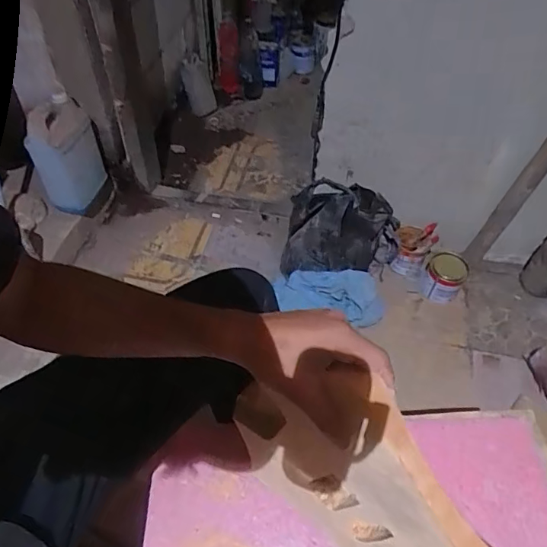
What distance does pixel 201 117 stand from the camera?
1862 mm

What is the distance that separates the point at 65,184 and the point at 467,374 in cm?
122.8

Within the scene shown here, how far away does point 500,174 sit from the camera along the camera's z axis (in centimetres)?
129.5

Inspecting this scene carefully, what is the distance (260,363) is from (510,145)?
110.6 cm

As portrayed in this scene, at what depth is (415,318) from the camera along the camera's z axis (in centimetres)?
131.1

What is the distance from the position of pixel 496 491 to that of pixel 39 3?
1368mm

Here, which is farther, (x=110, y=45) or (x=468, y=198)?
(x=468, y=198)

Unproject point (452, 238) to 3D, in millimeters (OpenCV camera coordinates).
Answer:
(601, -119, 1550)

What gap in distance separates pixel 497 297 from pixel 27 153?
4.452 ft

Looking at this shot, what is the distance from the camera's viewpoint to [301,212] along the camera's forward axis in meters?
1.191

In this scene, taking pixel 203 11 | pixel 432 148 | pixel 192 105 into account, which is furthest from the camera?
pixel 192 105

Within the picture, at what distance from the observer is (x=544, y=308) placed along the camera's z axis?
4.323ft

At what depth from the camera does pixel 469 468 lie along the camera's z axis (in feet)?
2.119

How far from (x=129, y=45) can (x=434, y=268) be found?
100.3 cm

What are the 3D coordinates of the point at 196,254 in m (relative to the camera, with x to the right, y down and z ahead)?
(-0.235, -0.060, 1.419)

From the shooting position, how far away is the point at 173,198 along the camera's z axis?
1.528m

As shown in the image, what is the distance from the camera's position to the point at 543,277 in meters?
1.316

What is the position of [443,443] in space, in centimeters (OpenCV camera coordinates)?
(24.7, 24.6, 67.0)

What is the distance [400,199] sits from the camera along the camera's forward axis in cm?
152.1

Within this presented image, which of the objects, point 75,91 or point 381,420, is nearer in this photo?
point 381,420

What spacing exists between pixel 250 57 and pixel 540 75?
47.24 inches

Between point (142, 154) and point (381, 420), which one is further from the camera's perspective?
point (142, 154)

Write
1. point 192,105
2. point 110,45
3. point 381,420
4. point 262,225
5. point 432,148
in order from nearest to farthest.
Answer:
point 381,420, point 110,45, point 432,148, point 262,225, point 192,105
